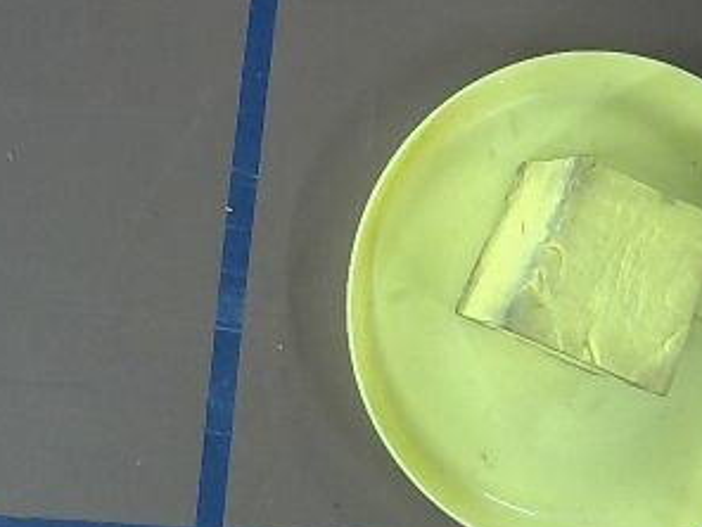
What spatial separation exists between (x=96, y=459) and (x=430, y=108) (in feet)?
0.574

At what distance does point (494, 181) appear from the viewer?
407 mm

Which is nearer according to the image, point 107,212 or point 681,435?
point 107,212

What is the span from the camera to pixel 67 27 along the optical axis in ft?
1.251

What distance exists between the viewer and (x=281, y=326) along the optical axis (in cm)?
39.8

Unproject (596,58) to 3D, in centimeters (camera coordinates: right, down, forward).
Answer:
(8.9, -7.5, 40.0)

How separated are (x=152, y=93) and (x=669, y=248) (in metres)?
0.185

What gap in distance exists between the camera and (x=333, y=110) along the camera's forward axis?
399 mm

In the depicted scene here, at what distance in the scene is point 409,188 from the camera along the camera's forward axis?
1.309 feet

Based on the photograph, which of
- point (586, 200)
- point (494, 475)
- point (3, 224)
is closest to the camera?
point (586, 200)

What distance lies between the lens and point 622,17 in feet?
1.371

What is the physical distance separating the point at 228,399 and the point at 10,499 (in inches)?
3.26

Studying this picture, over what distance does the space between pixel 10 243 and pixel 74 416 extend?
0.213 ft

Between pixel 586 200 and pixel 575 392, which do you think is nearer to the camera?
pixel 586 200

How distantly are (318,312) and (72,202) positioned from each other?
0.096 metres

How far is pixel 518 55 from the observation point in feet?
1.349

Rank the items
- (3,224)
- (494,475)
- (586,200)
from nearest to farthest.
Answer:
(586,200), (3,224), (494,475)

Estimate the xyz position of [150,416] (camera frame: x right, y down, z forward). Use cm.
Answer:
(-7.1, 5.4, 39.1)

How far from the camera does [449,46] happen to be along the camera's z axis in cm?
40.6

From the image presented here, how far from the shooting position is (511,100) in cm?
40.3

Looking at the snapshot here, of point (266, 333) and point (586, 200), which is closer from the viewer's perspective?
point (586, 200)

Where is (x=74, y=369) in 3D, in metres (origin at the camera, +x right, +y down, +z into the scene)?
(-0.097, 0.037, 0.385)

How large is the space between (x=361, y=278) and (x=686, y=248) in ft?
0.364
